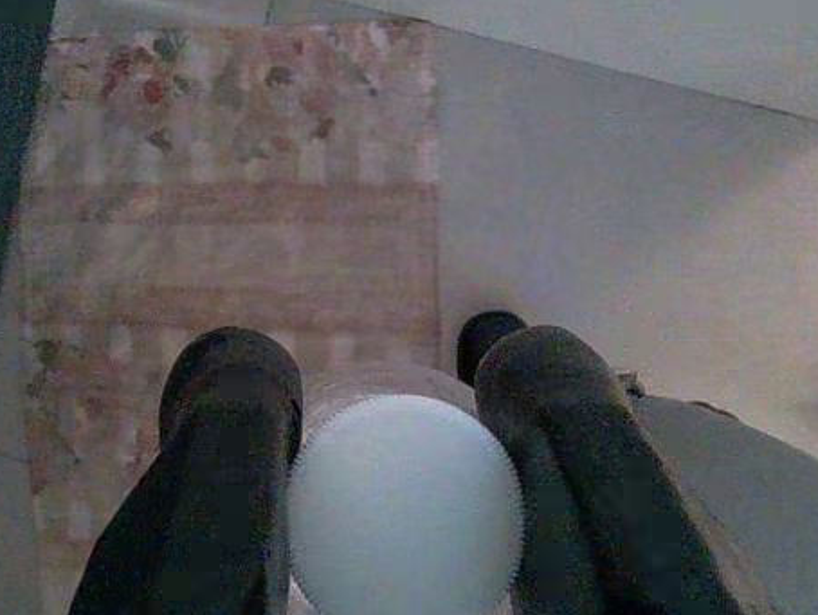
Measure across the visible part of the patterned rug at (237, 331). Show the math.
True size ≈ 38.0 cm
Endpoints: (25, 341), (437, 323)
Size in the image = √((437 - 25)² + (341 - 323)²) = 412 px
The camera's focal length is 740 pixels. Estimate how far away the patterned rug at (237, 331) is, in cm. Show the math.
Distance from the camera = focal length × true size / size in the image = 740 × 38.0 / 412 = 68.3 cm
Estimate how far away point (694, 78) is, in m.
0.545
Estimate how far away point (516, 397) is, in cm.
8.5
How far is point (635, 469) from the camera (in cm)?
6.8
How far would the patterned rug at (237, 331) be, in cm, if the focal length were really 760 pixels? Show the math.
Distance from the camera = focal length × true size / size in the image = 760 × 38.0 / 412 = 70.1 cm
